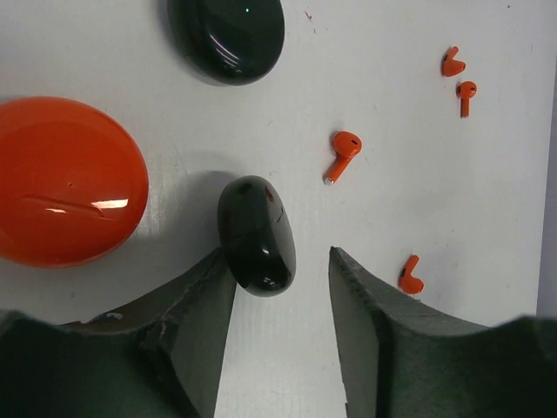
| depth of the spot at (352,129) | 20.8 cm. |
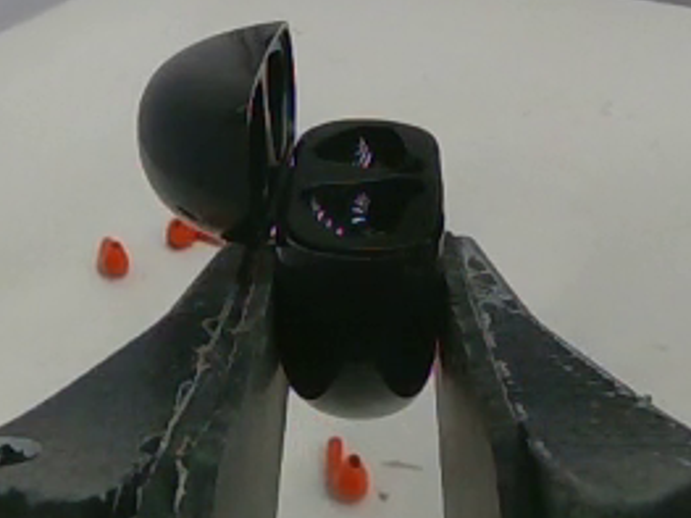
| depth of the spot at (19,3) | 79.5 cm. |
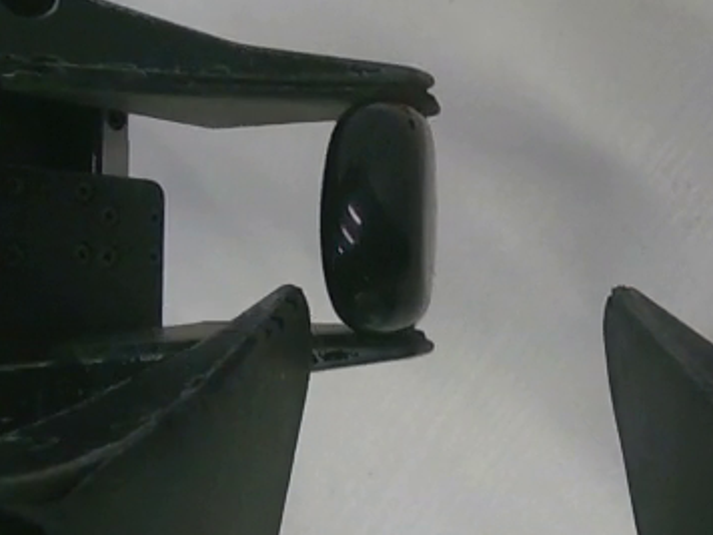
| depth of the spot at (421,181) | 14.7 cm. |
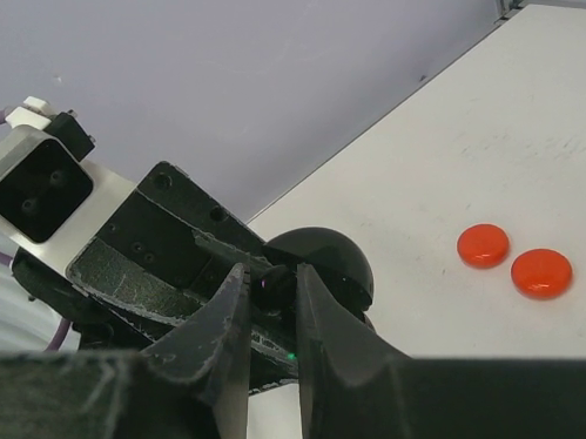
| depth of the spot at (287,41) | 68.7 cm. |
